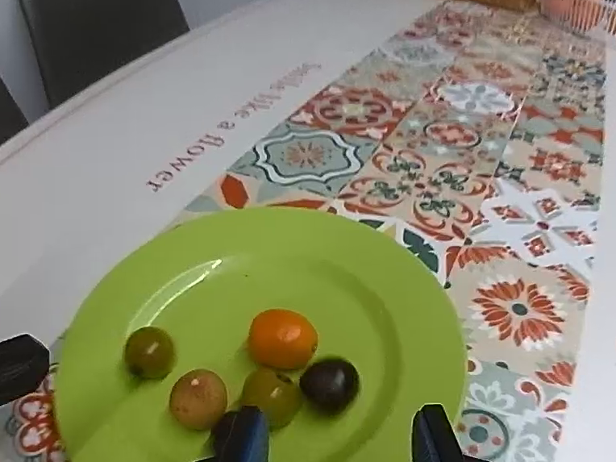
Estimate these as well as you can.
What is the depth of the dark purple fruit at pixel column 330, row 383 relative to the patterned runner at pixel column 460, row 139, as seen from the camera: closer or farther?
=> closer
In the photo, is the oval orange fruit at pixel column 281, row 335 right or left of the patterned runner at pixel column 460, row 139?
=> left
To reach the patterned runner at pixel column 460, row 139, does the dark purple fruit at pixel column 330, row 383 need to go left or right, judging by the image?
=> right
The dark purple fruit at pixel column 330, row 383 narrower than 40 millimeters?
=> yes
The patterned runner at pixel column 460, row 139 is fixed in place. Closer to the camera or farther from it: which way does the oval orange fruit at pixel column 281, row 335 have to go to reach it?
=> farther
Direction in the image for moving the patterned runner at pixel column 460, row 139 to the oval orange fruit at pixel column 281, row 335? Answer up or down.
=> down
